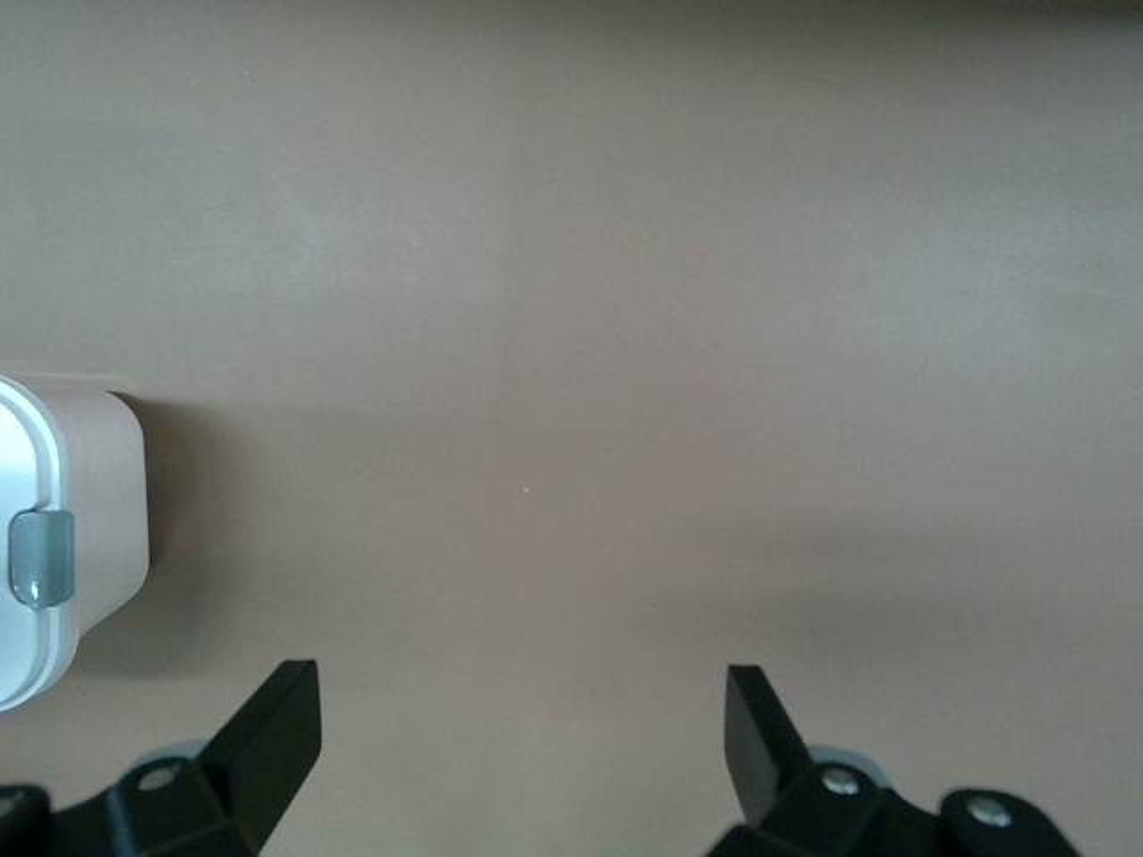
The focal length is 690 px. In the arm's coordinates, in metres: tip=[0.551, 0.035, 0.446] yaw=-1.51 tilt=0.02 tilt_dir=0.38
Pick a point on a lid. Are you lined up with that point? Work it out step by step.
Lid: at (38, 527)
Spot straight below the gripper: (562, 451)
Gap right in the picture: about -0.345 m
Gap up in the picture: about -0.026 m
Picture right, in the arm's axes = (cos(yaw), sin(yaw)) = (cos(-1.51), sin(-1.51)) = (0.061, -0.998)
Picture up, in the arm's axes = (-sin(yaw), cos(yaw)) = (0.998, 0.061)
Move = gap right * picture right + gap up * picture up = -0.345 * (0.061, -0.998) + (-0.026) * (0.998, 0.061) = (-0.047, 0.343) m
Target = tip + move = (0.551, 0.035) + (-0.047, 0.343) = (0.504, 0.378) m
Length of the move = sqrt((-0.047)^2 + 0.343^2) = 0.346 m
Lined up (within 0.02 m)? 0.346 >= 0.02, so no
